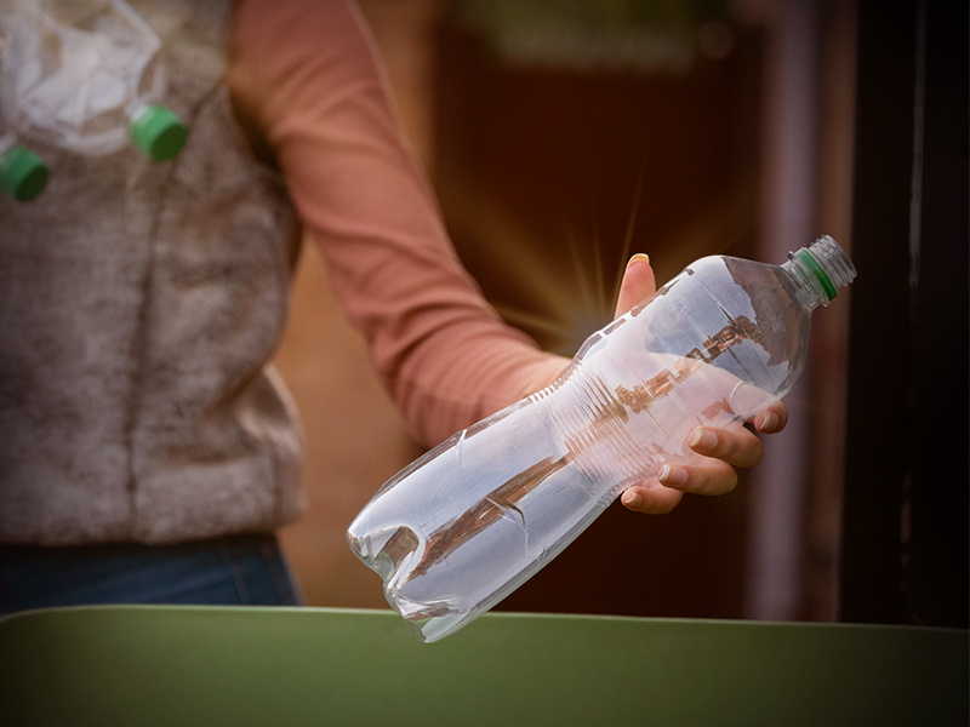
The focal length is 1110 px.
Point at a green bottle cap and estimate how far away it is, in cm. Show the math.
Pixel: (159, 132)
Edges: (137, 115), (181, 150)
Apparent size = √((181 - 137)² + (150 - 115)²) = 56 px
Physical size ≈ 3.3 cm
Distance = focal length · physical size / apparent size = 1110 · 3.3 / 56 = 65.4 cm
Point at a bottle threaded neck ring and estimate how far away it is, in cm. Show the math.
Pixel: (827, 264)
Edges: (810, 245), (845, 285)
Apparent size = √((845 - 810)² + (285 - 245)²) = 53 px
Physical size ≈ 2.4 cm
Distance = focal length · physical size / apparent size = 1110 · 2.4 / 53 = 50.3 cm
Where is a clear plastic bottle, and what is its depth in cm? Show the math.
Pixel: (591, 433)
Edges: (387, 585), (842, 251)
Apparent size = √((842 - 387)² + (585 - 251)²) = 564 px
Physical size ≈ 27.8 cm
Distance = focal length · physical size / apparent size = 1110 · 27.8 / 564 = 54.7 cm
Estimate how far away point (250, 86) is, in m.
0.725
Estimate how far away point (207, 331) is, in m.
0.733
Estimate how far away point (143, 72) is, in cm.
70.4
